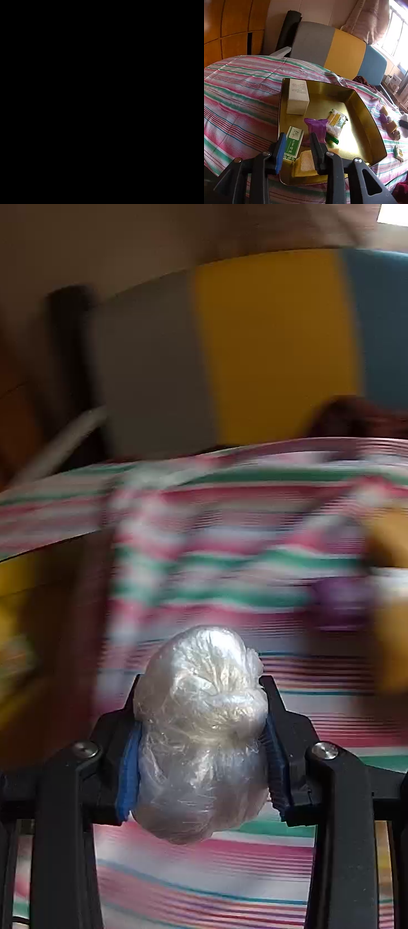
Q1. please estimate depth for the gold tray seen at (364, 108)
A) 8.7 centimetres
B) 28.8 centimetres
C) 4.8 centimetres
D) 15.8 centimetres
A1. B

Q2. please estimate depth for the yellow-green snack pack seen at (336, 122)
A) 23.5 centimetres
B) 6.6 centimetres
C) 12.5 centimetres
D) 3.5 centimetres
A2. A

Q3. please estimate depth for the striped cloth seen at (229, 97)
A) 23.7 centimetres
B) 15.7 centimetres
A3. A

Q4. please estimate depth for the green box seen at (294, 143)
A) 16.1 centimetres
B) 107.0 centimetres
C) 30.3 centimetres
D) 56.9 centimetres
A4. A

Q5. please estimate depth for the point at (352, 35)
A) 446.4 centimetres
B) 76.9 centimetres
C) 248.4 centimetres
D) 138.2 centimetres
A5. B

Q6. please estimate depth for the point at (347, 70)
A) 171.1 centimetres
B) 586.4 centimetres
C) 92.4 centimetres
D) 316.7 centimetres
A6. C

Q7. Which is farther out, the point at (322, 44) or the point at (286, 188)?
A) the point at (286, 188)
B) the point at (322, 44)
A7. B

